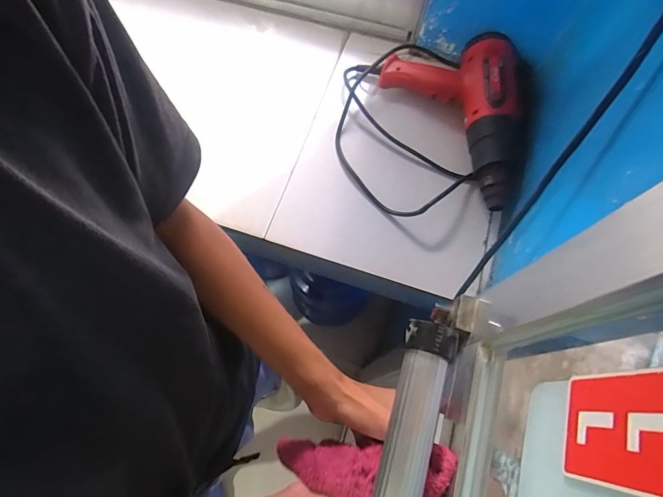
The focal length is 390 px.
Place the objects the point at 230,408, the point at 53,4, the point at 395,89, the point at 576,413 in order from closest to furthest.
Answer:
the point at 53,4 < the point at 576,413 < the point at 230,408 < the point at 395,89

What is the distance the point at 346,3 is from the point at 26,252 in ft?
2.125

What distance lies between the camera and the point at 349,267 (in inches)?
20.91

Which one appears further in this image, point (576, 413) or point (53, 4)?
point (576, 413)

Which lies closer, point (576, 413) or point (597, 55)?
point (576, 413)

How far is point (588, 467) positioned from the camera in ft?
0.616

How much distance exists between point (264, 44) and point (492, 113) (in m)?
0.409

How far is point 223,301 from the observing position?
1.218 ft

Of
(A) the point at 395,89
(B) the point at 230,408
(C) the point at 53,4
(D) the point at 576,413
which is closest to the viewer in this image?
(C) the point at 53,4

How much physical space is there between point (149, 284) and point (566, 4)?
670 mm

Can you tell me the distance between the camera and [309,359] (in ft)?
1.211

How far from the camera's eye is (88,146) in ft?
0.674

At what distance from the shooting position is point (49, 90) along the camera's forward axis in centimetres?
17.3

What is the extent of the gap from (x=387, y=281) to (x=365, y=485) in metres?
0.272

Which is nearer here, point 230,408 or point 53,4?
point 53,4

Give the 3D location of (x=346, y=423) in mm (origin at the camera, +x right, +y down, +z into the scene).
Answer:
(13, 161, 357)

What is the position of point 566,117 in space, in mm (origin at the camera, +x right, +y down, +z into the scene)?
(299, -167, 512)

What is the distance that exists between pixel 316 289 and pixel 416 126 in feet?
1.757

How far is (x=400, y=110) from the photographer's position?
0.609m

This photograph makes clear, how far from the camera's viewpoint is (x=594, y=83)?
50.4 centimetres

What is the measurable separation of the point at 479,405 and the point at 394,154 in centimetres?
38.3

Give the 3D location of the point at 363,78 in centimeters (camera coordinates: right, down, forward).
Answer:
(5.0, -27.6, 63.2)

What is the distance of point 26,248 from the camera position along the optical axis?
0.554 ft
